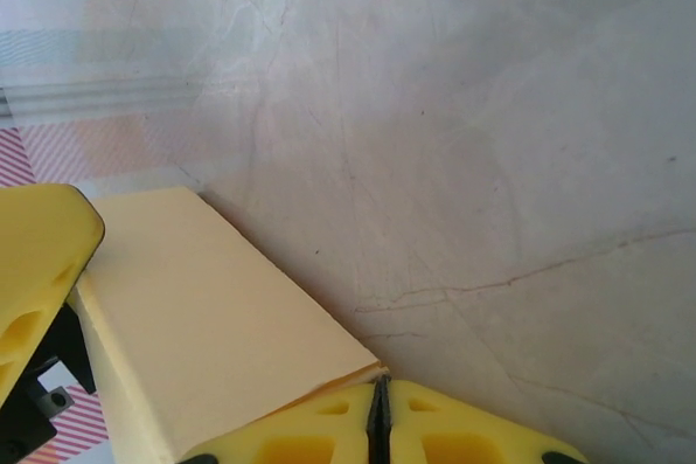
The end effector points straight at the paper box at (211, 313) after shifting 3.8cm to the left and 0.8cm up.
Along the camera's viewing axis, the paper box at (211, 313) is 10.7cm out.
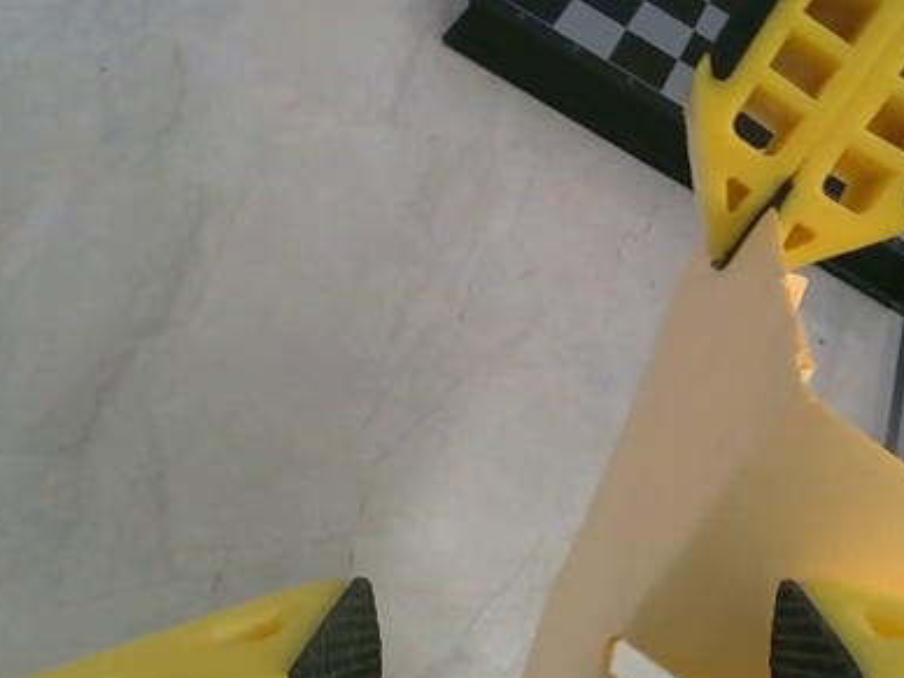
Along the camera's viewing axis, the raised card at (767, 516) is 10.9cm out.
